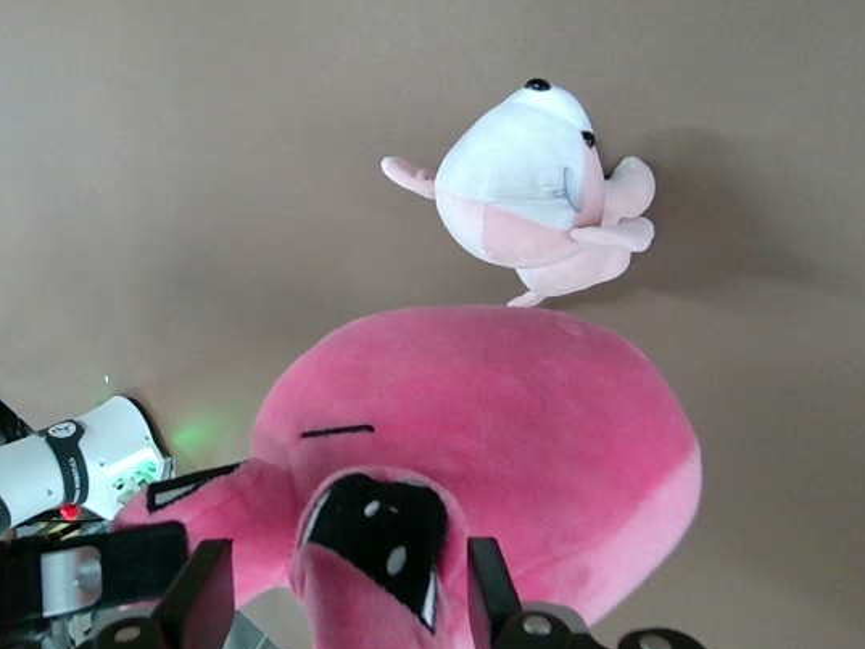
The distance separating the ear near (419, 181) from the fingertips is 11.6 in.
Measured from the fingertips, the pink toy near (426, 430) is 1.6 in away.
